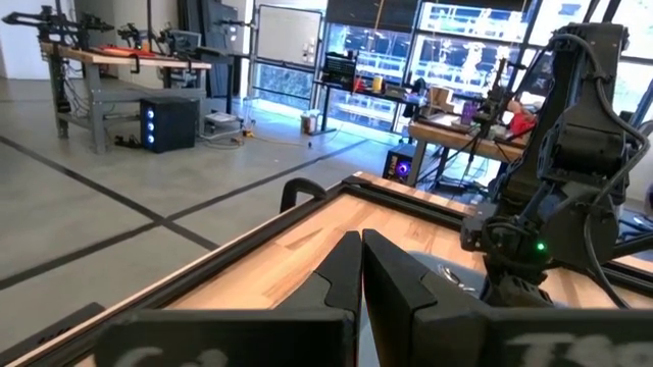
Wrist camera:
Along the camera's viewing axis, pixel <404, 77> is 485 centimetres out.
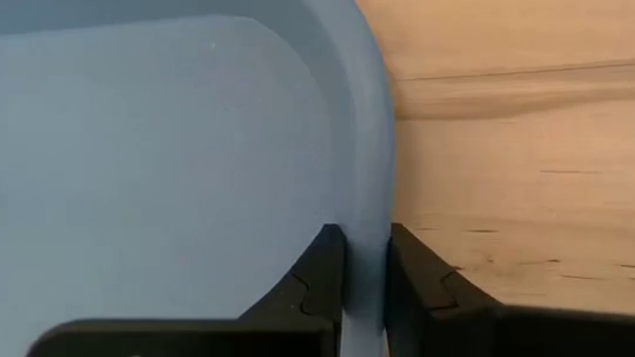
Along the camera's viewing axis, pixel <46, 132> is 15 centimetres out.
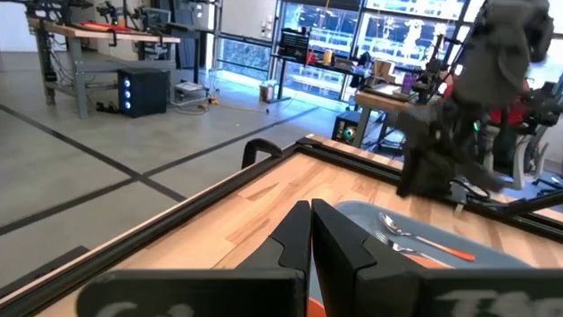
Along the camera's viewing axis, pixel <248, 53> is 544 centimetres out.
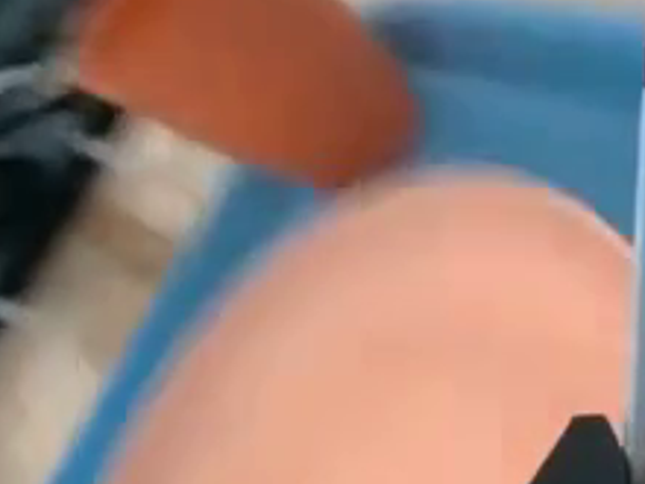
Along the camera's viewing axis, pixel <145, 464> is 32 centimetres out.
